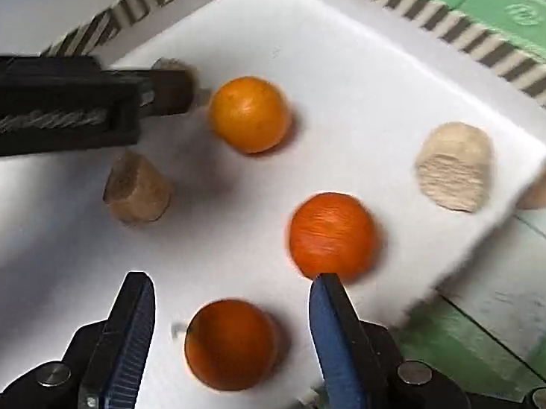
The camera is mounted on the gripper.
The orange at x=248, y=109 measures 0.032 meters across.
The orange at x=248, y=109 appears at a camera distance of 0.190 meters.
